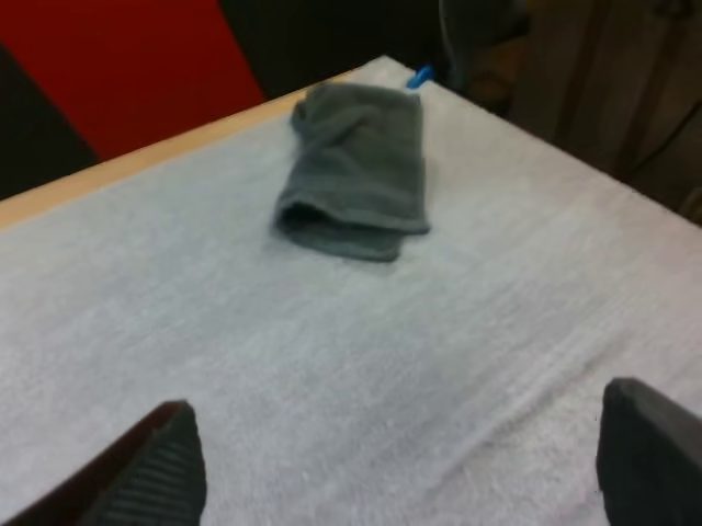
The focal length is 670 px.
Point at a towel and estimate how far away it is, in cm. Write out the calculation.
Position in the image: (352, 197)
Edges: (296, 162), (424, 181)
Apparent size = sqrt((424 - 296)^2 + (181 - 162)^2) = 129 px
True size: about 13.2 cm
Depth = focal length * true size / apparent size = 670 * 13.2 / 129 = 68.6 cm
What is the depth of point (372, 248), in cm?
60.1
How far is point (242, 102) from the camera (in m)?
1.07
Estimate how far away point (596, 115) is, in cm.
140.8
